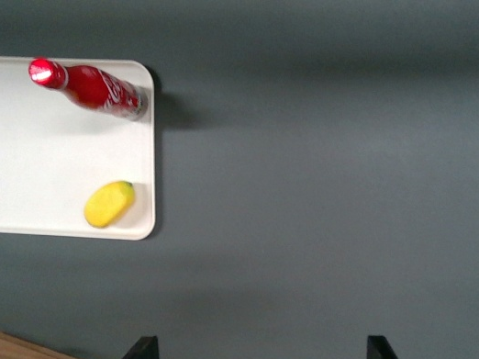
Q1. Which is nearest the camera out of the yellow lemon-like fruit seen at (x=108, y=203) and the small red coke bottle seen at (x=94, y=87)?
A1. The small red coke bottle.

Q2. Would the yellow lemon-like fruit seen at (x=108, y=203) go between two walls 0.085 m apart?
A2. Yes.

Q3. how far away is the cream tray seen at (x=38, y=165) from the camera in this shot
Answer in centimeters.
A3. Roughly 55.4 cm.

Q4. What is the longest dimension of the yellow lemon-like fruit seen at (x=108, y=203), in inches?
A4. Roughly 3.3 in.

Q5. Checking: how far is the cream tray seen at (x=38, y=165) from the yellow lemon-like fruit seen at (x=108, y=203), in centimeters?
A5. Roughly 15.2 cm.

